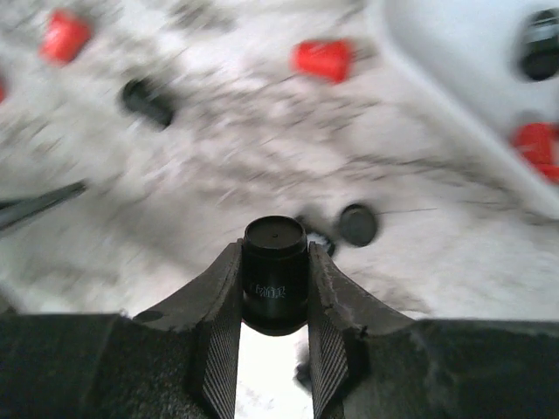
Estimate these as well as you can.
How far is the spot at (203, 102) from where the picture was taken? 32.1 centimetres, roughly.
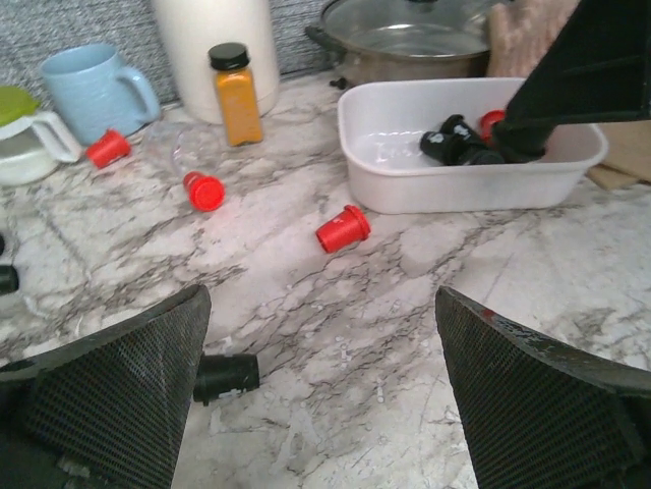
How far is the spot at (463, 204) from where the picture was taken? 38.0 centimetres, roughly.
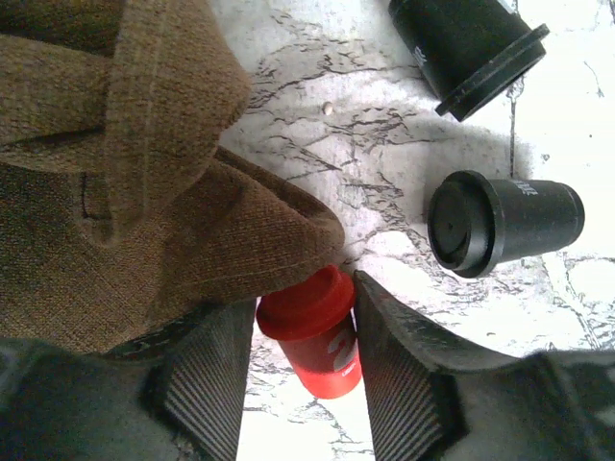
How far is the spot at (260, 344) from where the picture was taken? 15.9 centimetres, roughly.
